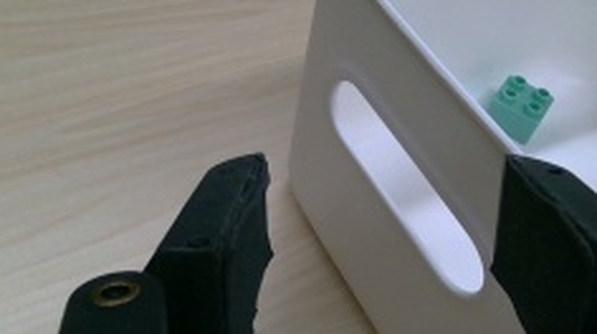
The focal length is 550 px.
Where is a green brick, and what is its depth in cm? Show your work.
Location: (522, 105)
Edges: (496, 94), (539, 121)
Span in pixels = √((539 − 496)² + (121 − 94)²) = 51 px
Real span ≈ 3.0 cm
Depth = focal length × real span / span in pixels = 550 × 3.0 / 51 = 32.4 cm
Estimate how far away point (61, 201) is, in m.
0.262
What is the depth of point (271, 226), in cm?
27.7
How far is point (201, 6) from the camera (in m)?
0.365
